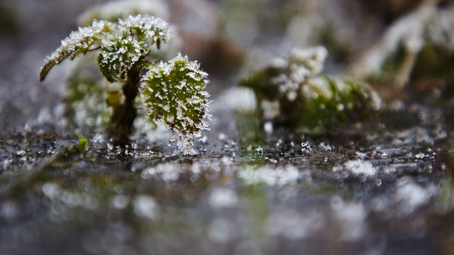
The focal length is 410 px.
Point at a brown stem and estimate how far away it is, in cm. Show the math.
Position in the image: (125, 108)
Edge pixels: (117, 144), (139, 59)
Apparent size = sqrt((139 - 117)**2 + (144 - 59)**2) = 88 px
Real size ~ 1.5 cm
Depth = focal length * real size / apparent size = 410 * 1.5 / 88 = 7.0 cm
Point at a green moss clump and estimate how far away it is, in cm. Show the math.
Position in the image: (310, 93)
Edge pixels: (240, 81), (379, 108)
Apparent size = sqrt((379 - 240)**2 + (108 - 81)**2) = 142 px
Real size ~ 2.9 cm
Depth = focal length * real size / apparent size = 410 * 2.9 / 142 = 8.4 cm
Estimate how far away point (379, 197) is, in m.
0.053
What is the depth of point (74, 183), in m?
0.054
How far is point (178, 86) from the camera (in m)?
0.060
